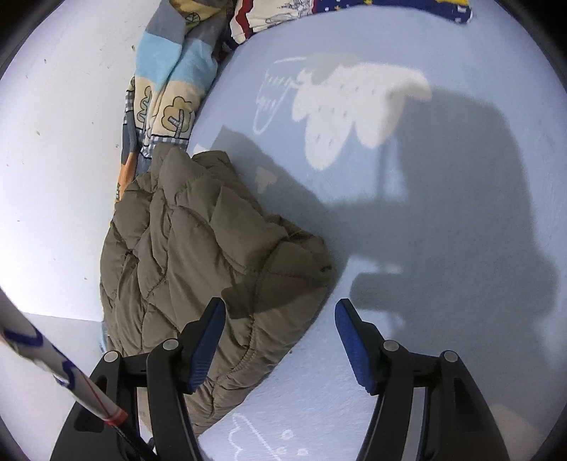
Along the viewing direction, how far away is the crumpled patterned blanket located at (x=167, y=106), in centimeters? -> It's 36 centimeters away.
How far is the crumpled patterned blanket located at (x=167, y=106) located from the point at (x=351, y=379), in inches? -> Straight line: 21 inches.
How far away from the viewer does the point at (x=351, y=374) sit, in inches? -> Around 5 inches.
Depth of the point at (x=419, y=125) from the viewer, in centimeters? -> Approximately 10 centimeters.
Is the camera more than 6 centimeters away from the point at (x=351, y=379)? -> yes
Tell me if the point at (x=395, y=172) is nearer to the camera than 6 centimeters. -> no
